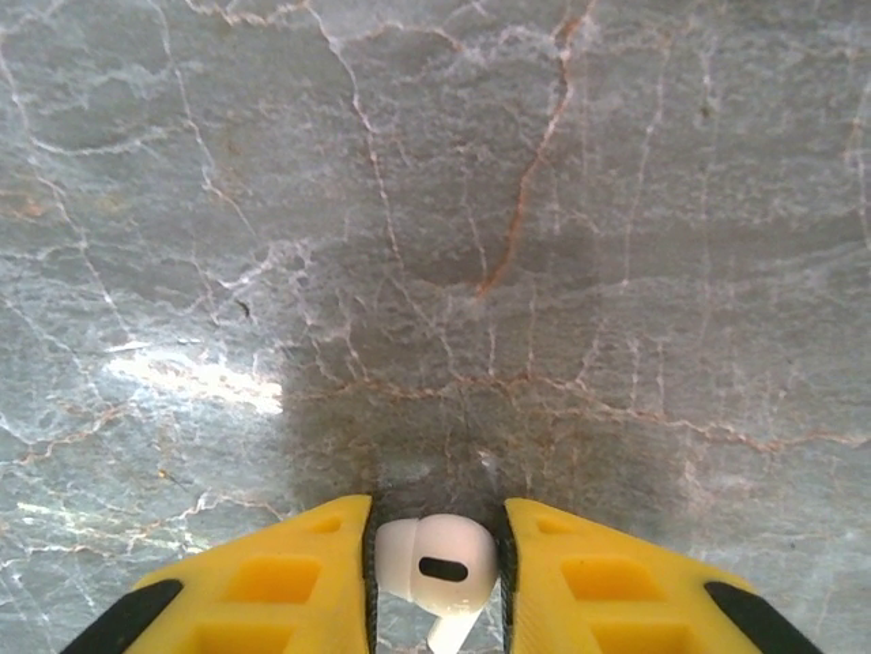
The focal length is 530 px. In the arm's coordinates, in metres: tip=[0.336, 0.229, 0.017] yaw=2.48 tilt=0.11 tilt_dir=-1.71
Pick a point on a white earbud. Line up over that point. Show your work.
White earbud: pixel (436, 552)
Where the gripper would land: (443, 522)
Error right in the picture ≈ -0.001 m
Error up in the picture ≈ 0.001 m
Picture right, in the arm's axes = (cos(yaw), sin(yaw)) = (cos(2.48), sin(2.48)) = (-0.789, 0.614)
Picture up, in the arm's axes = (-sin(yaw), cos(yaw)) = (-0.614, -0.789)
Move = error right * picture right + error up * picture up = -0.001 * (-0.789, 0.614) + 0.001 * (-0.614, -0.789) = (0.000, -0.001) m
Goal = tip + move = (0.336, 0.229) + (0.000, -0.001) = (0.336, 0.228) m
Distance to move = sqrt(0.000^2 + (-0.001)^2) = 0.001 m
Lined up before moving (within 0.02 m)? 0.001 < 0.02, so yes
